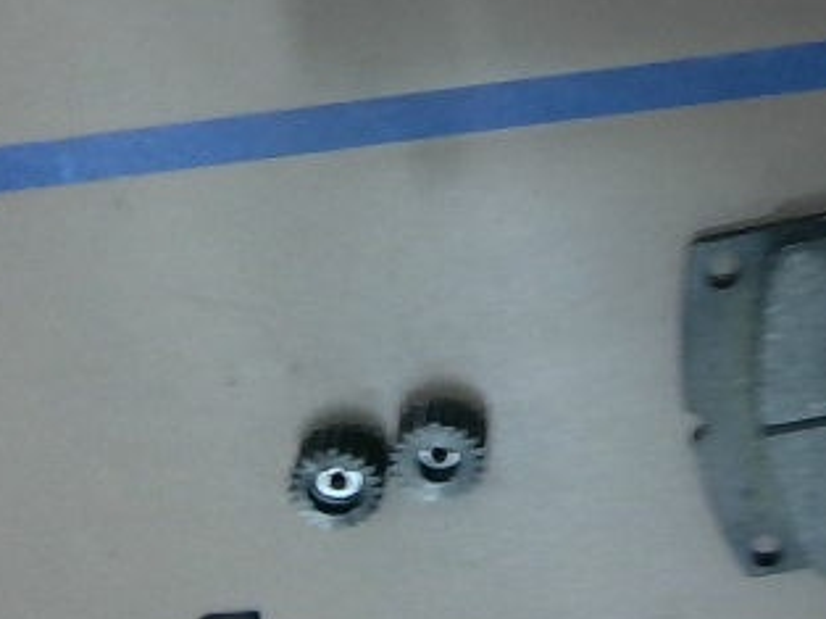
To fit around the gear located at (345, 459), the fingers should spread 2.0 cm.
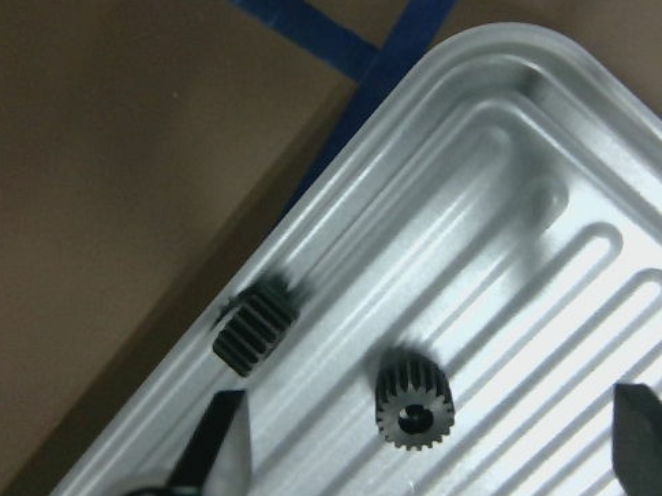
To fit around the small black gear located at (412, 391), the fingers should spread 2.0 cm.
